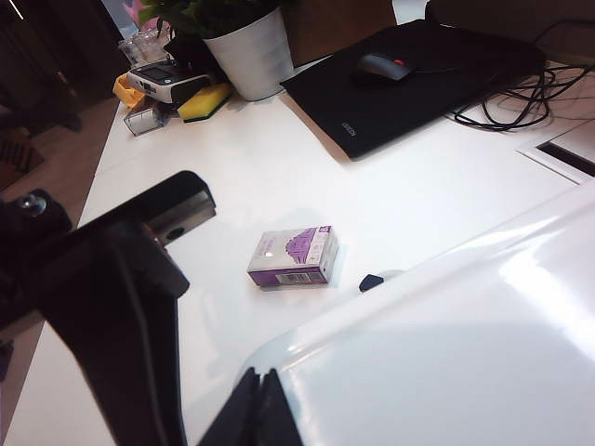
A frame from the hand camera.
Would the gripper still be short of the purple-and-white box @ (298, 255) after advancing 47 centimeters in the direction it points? Nope
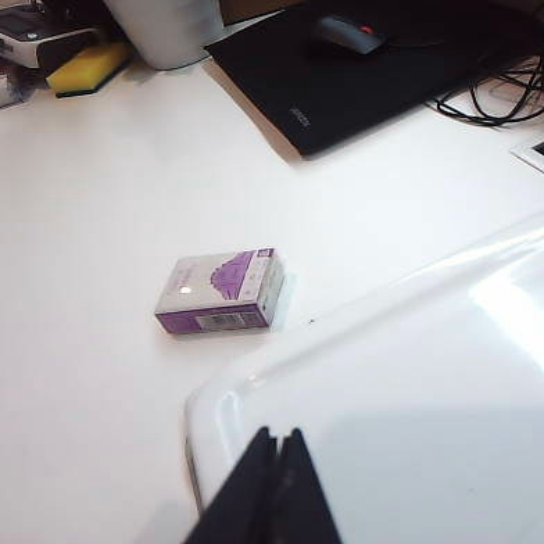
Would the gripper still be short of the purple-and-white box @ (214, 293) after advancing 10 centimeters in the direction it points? Yep
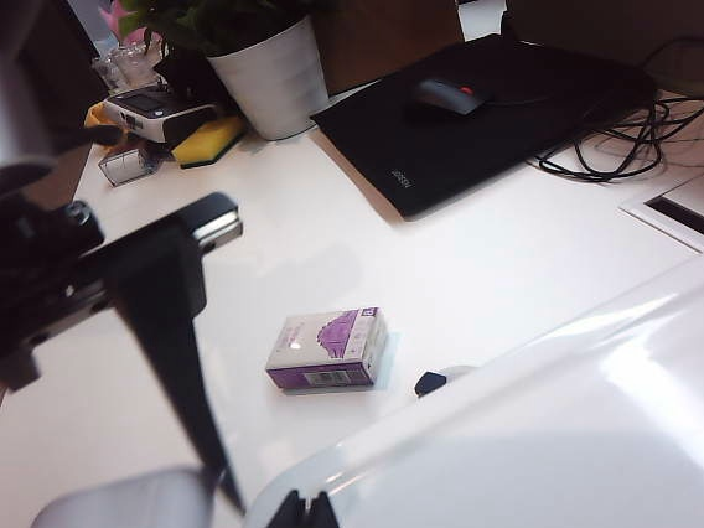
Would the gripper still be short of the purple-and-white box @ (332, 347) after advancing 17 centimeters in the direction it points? Yep
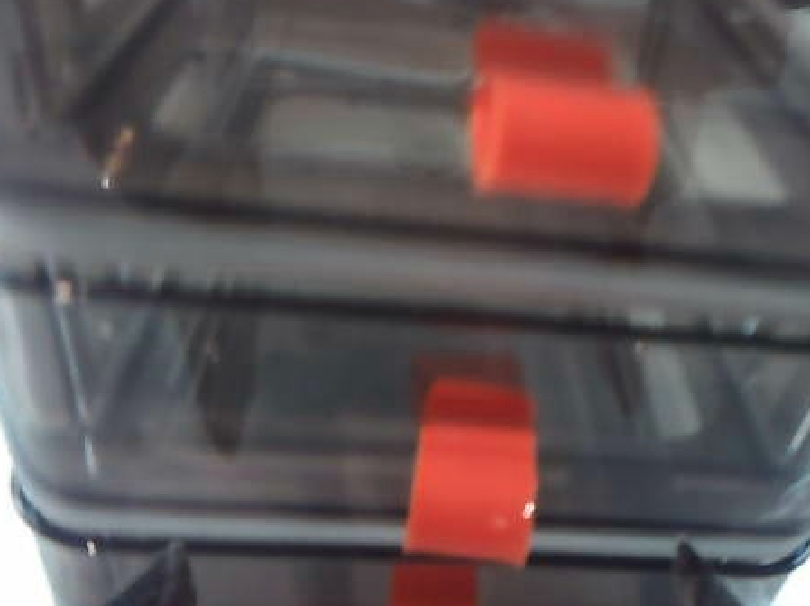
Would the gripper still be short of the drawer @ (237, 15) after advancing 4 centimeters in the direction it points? Nope
